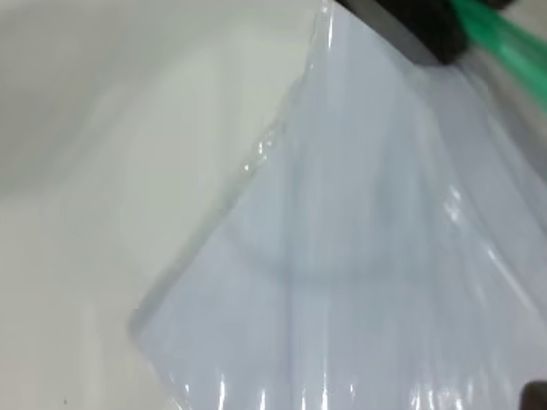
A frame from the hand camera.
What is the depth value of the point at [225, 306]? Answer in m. 0.379 m.
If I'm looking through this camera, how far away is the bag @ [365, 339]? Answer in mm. 329 mm from the camera.
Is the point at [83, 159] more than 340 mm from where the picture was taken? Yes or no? Yes
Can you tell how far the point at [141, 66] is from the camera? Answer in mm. It's roughly 451 mm from the lens.
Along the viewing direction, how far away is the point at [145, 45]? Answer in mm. Roughly 452 mm.
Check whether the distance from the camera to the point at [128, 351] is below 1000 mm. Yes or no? Yes
